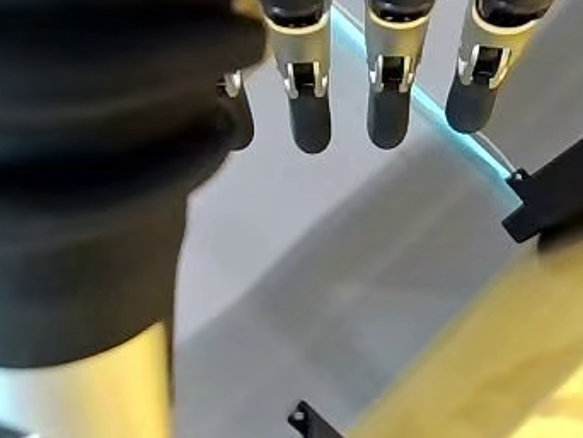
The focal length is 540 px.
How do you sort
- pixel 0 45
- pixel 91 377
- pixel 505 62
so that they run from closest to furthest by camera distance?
pixel 0 45 < pixel 91 377 < pixel 505 62

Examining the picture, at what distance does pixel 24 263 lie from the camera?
67 mm

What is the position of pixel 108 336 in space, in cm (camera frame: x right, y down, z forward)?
(-2.6, 1.7, 8.0)

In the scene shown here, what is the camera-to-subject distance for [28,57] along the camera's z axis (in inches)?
2.13

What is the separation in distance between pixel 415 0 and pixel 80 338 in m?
0.122

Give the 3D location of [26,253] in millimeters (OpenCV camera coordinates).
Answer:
(-30, 4, 66)

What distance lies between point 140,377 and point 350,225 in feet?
2.159

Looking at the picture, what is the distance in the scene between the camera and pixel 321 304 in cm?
73.1

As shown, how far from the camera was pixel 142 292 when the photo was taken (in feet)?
0.256

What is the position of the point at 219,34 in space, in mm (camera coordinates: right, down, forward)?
(-8, -21, 63)

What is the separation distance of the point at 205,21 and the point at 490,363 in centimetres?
23.7

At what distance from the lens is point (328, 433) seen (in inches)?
7.42

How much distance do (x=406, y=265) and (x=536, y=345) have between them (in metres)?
0.484

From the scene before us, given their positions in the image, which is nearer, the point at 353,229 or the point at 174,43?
the point at 174,43

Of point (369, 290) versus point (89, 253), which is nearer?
point (89, 253)

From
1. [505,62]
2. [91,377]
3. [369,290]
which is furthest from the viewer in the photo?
[369,290]

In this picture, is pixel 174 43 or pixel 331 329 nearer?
pixel 174 43

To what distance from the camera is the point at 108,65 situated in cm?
5.7

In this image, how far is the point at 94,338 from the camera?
0.079 metres

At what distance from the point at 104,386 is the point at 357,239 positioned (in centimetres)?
65.8

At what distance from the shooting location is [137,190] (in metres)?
0.066

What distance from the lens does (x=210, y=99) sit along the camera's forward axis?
69 millimetres
